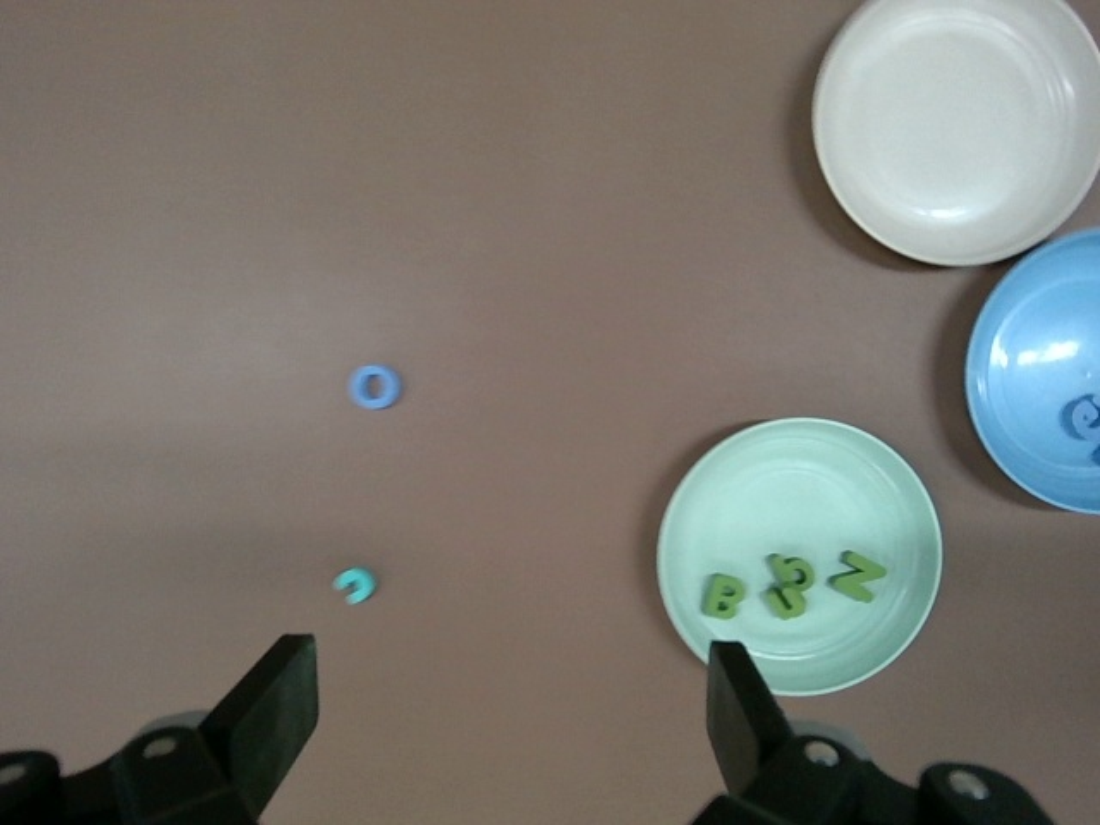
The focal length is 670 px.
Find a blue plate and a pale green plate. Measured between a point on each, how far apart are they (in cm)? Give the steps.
Blue plate: at (1033, 360), depth ≈ 45.7 cm
Pale green plate: at (803, 488), depth ≈ 46.9 cm
Offset across the image ≈ 18.0 cm
Depth offset = 46.9 − 45.7 = 1.2 cm
Total distance = √(offset across the image² + depth offset²) = √(18.0² + 1.2²) = 18.0 cm
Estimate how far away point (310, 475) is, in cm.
48.6
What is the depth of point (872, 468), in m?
0.46
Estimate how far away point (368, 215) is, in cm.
47.7
